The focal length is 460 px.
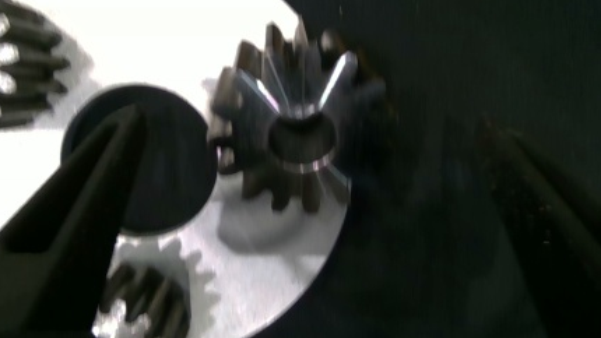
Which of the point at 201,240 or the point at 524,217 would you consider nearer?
the point at 524,217

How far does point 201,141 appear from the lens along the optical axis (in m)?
0.149

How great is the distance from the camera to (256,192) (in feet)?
0.376

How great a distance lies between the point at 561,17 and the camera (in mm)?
154

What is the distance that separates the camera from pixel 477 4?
151mm

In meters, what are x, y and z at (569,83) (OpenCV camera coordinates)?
(0.092, -0.030, 0.158)

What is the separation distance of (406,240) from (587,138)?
2.84 inches

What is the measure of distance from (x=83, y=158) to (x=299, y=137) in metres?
0.050

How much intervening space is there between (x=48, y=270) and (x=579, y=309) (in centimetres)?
9.3

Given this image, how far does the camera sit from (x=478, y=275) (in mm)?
166

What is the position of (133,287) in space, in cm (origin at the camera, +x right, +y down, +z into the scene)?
(-5.0, 3.5, 13.5)

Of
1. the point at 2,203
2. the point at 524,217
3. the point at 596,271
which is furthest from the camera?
the point at 2,203

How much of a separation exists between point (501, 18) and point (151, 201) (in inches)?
5.21

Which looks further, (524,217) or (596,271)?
(524,217)

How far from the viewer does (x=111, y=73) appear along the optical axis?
139 mm

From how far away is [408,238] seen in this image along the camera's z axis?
162mm

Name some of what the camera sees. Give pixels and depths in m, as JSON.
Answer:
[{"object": "round plate", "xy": [140, 25], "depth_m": 0.137}, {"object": "larger gear", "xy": [298, 119], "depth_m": 0.109}]

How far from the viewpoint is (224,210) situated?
0.149 m
